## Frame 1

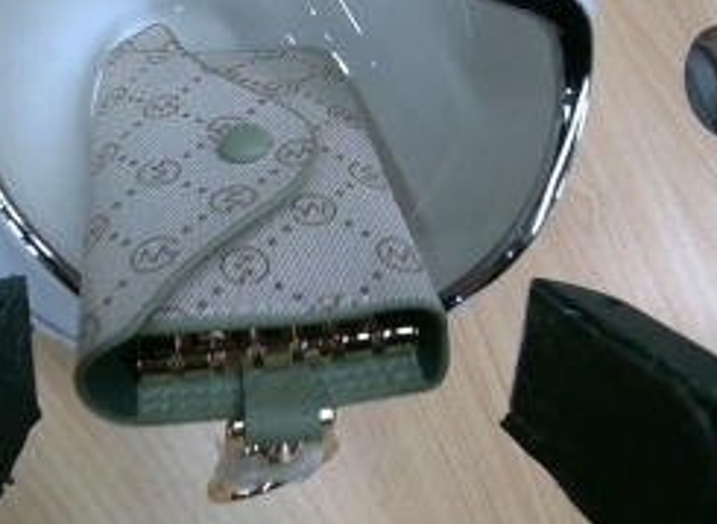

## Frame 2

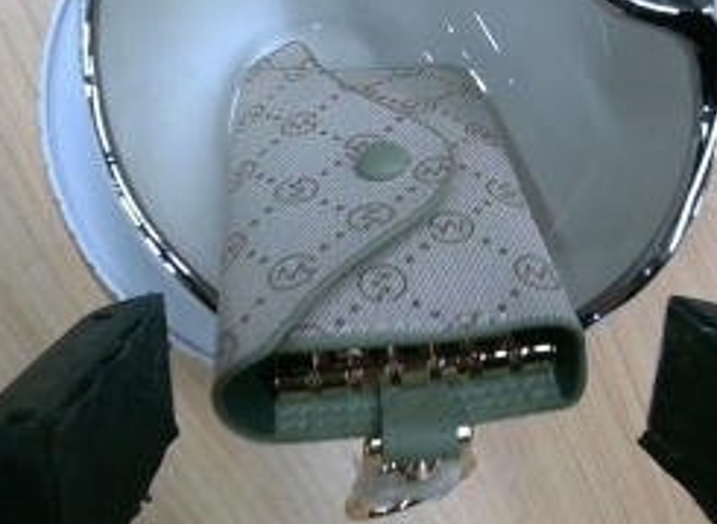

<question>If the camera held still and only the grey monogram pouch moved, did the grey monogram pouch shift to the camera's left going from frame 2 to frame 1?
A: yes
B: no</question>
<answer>A</answer>
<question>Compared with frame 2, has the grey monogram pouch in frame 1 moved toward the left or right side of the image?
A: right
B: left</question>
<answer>B</answer>
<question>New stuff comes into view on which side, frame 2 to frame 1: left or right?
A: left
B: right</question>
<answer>B</answer>
